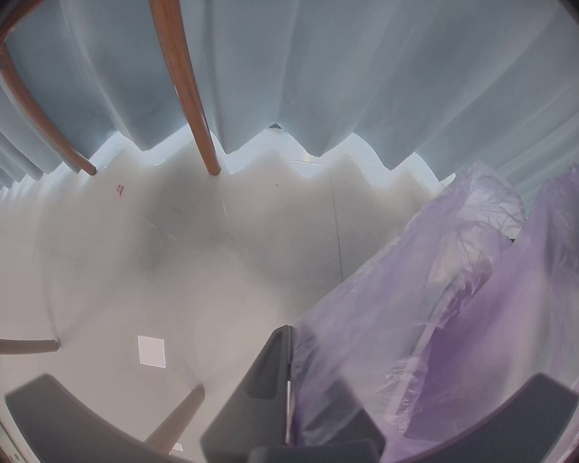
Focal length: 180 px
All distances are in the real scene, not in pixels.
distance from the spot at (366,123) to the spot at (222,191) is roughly 36.3 cm
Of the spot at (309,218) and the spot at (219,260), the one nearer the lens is the spot at (219,260).
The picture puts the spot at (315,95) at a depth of 25.4 cm.
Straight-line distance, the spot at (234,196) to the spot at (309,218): 15.6 cm.
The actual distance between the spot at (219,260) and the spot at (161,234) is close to 13.0 cm.
